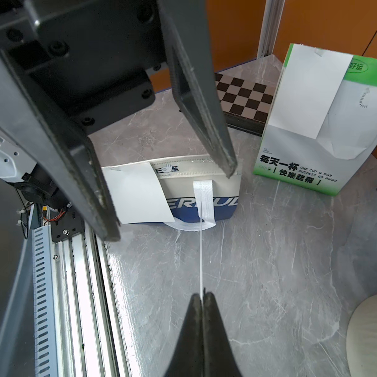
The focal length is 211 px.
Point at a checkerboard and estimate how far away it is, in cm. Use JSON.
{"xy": [244, 94], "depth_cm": 62.9}
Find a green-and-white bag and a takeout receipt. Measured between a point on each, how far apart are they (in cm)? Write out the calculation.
Green-and-white bag: pixel (331, 156), depth ≈ 42.4 cm
Takeout receipt: pixel (139, 193), depth ≈ 28.8 cm
Offset in the image plane ≈ 35.1 cm
Depth offset = 42.4 - 28.8 = 13.6 cm
Total distance = √(offset in the image plane² + depth offset²) = √(35.1² + 13.6²) = 37.6 cm
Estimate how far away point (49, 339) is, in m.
0.400
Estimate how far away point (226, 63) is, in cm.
79.4
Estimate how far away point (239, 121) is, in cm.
59.5
